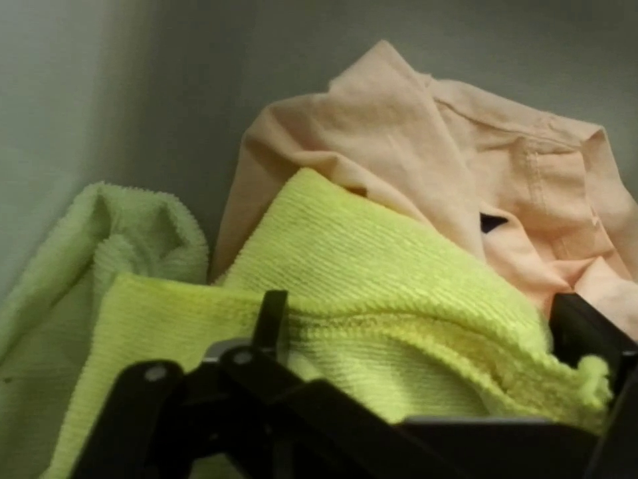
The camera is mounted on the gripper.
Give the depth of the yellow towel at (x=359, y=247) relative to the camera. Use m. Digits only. 0.153
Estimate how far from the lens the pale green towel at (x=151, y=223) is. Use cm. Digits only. 17.7
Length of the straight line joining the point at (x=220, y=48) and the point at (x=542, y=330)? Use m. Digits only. 0.143
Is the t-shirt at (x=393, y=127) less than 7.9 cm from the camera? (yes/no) No.
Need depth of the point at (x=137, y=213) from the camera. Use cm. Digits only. 17.7
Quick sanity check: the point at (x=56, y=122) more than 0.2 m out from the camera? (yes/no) No.
